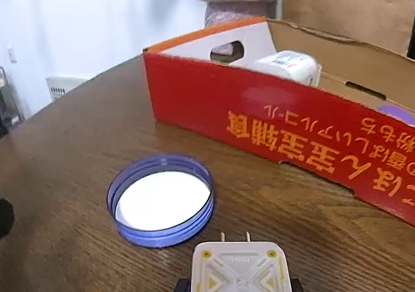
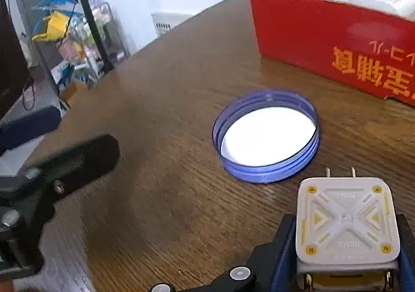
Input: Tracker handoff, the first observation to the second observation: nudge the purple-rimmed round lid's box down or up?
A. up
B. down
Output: A.
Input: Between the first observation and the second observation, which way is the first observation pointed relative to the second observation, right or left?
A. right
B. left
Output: A.
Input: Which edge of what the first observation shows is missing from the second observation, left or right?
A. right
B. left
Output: A.
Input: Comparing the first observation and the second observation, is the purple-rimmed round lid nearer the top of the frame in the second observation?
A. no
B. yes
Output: B.
